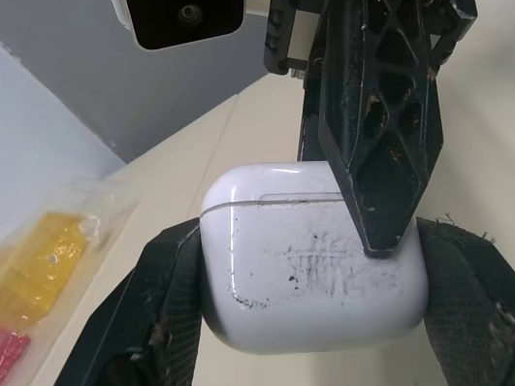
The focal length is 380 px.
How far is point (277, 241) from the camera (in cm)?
8.1
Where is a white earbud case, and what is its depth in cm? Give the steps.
Pixel: (312, 254)
Opposite edges: (205, 260), (422, 253)
Size in the image = sqrt((422 - 205)^2 + (260 - 253)^2) = 217 px
True size ≈ 4.9 cm
Depth = focal length * true size / size in the image = 380 * 4.9 / 217 = 8.6 cm
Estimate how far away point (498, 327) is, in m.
0.063
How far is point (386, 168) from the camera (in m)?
0.079
